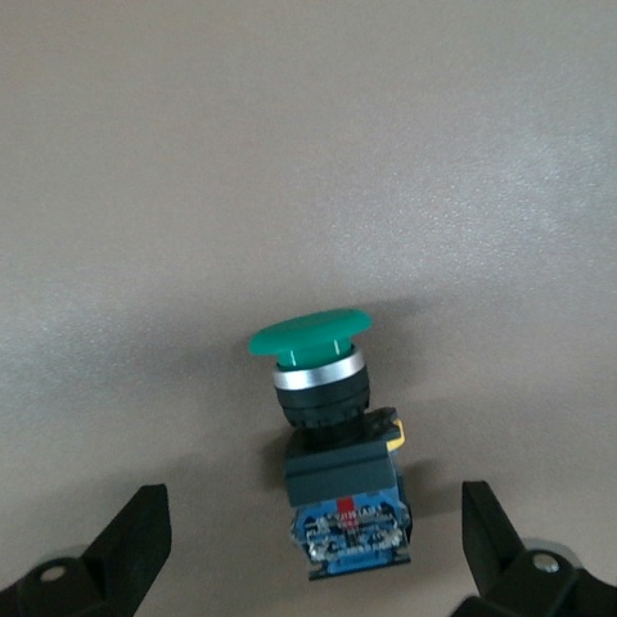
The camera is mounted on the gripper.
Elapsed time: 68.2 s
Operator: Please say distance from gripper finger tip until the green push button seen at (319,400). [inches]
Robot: My estimate: 1.5 inches.
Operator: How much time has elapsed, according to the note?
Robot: 68.2 s
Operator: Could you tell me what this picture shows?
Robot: A push-button switch with a green mushroom-shaped head and a blue contact block lies on a plain greyish surface, between two black gripper fingers.
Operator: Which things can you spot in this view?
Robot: A green push-button switch, two black gripper fingers and a plain greyish surface.
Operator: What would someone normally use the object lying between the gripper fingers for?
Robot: Switching electrical equipment by pressing it
